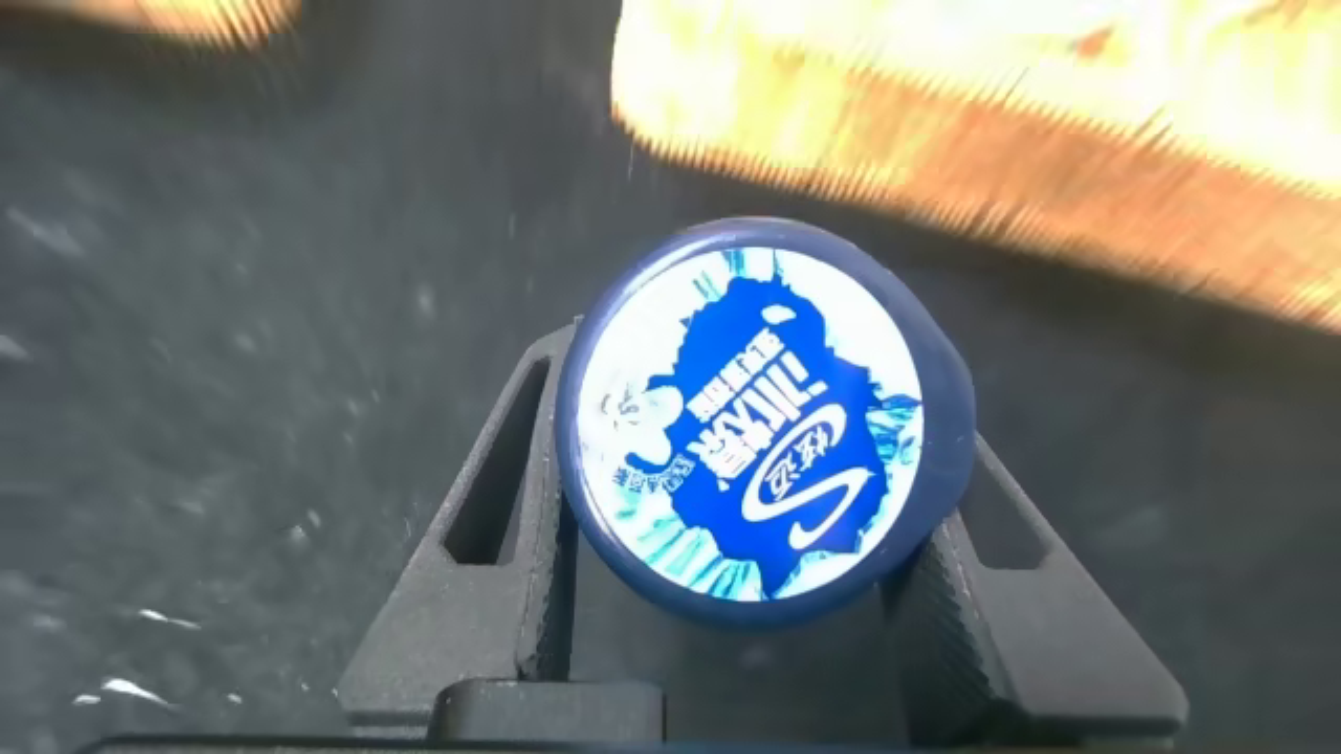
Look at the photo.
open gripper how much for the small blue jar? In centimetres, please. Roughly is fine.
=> 5
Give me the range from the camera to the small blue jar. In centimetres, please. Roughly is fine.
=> 8
